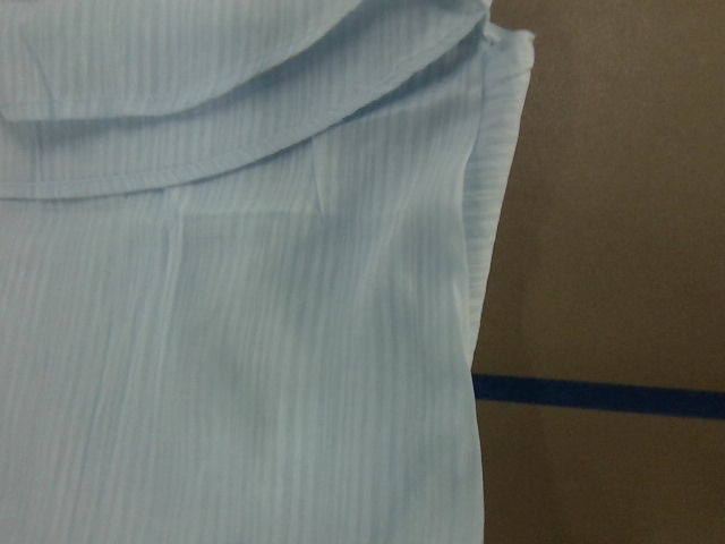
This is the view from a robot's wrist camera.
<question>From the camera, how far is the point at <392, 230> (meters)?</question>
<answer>0.206 m</answer>
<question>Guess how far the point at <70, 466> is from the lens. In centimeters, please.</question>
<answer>21.9 cm</answer>
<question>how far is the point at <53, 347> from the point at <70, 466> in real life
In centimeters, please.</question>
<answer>5.1 cm</answer>
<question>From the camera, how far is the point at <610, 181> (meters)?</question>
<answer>0.200 m</answer>
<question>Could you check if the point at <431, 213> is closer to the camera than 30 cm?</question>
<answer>yes</answer>
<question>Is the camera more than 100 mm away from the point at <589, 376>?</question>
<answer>yes</answer>
